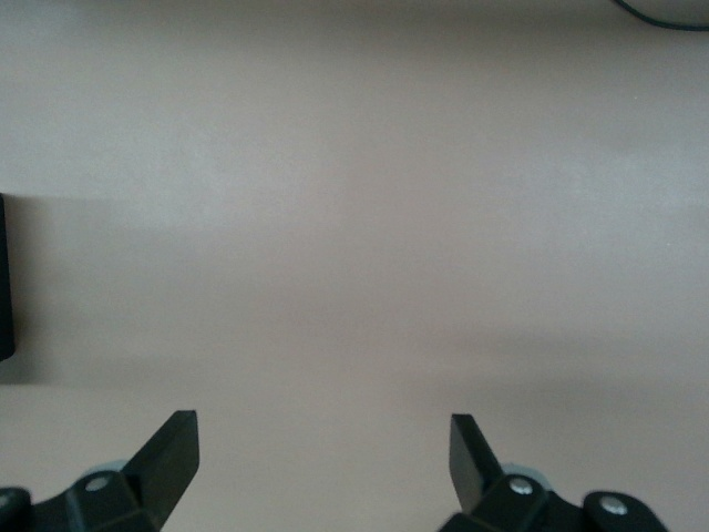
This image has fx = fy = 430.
(1) What's the distance to pixel (256, 36) from the camera position in millimetres?
Solution: 543
(2) Can you estimate how far pixel (622, 354) is from pixel (54, 234) in millimetres?
Solution: 772
(3) In this picture, how far from the camera is pixel (260, 466) in millimetres?
Solution: 585
(4) Not the pixel distance, the real one: how far is pixel (260, 466) from pixel (221, 184) in millimetres?
Solution: 384
(5) depth of pixel (221, 184)
Use millimetres.
Solution: 558
